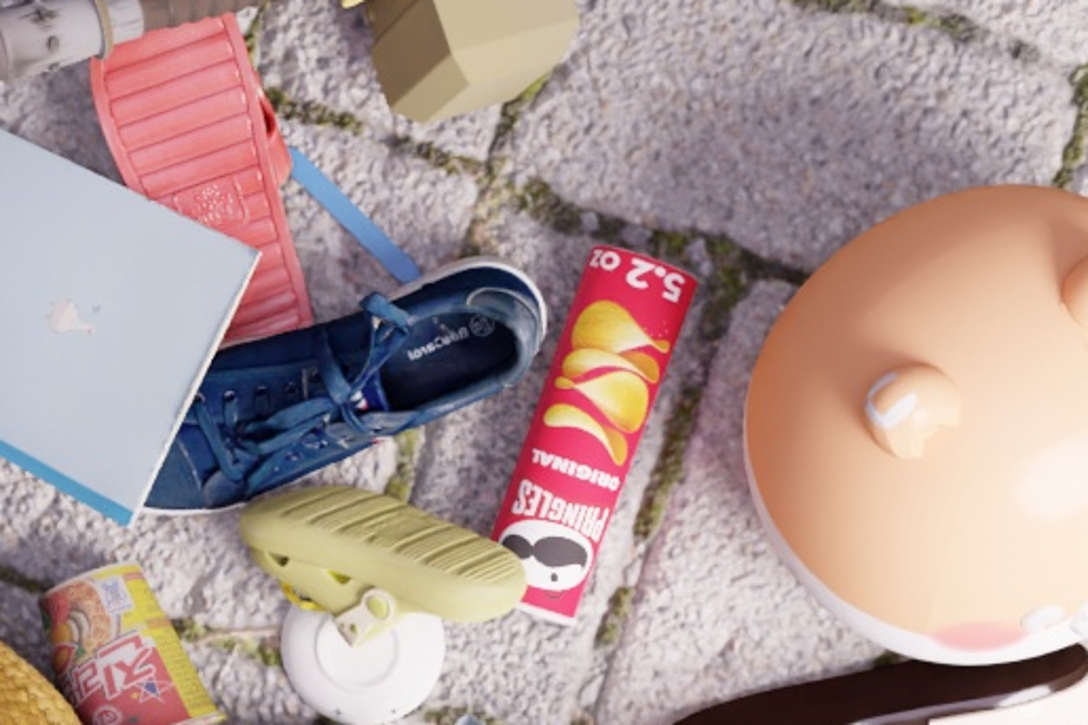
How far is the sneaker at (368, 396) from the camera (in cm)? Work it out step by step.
Edges: (146, 495), (546, 321)
Physical size across the line of sight: about 25.8 cm
Size in pixels = sqrt((546 - 146)^2 + (495 - 321)^2) = 436 px
Focal length: about 1940 px
Depth = focal length * physical size / size in pixels = 1940 * 25.8 / 436 = 114.8 cm
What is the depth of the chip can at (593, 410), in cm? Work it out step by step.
Edges: (648, 256), (521, 608)
Physical size across the line of sight: about 22.7 cm
Size in pixels = sqrt((648 - 521)^2 + (608 - 256)^2) = 374 px
Depth = focal length * physical size / size in pixels = 1940 * 22.7 / 374 = 117.7 cm
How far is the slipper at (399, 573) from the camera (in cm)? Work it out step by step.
Edges: (245, 506), (502, 615)
Physical size across the line of sight: about 16.9 cm
Size in pixels = sqrt((502 - 245)^2 + (615 - 506)^2) = 279 px
Depth = focal length * physical size / size in pixels = 1940 * 16.9 / 279 = 117.5 cm
